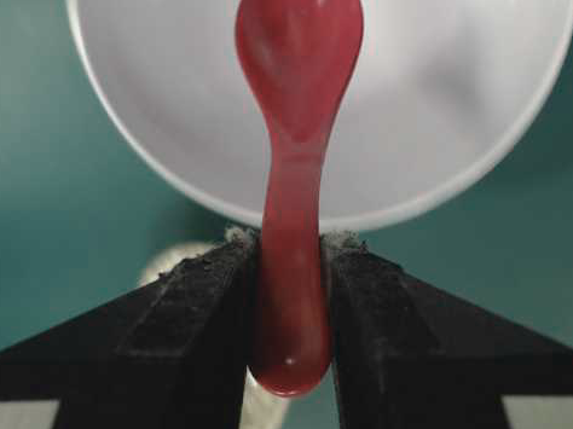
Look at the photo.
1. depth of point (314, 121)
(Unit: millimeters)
171 millimeters
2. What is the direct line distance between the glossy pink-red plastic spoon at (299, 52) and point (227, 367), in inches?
3.2 inches
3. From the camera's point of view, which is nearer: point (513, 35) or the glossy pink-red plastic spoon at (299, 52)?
the glossy pink-red plastic spoon at (299, 52)
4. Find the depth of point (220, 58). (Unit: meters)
0.281 meters
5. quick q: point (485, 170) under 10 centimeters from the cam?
no
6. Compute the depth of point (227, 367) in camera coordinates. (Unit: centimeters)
12.6 centimeters
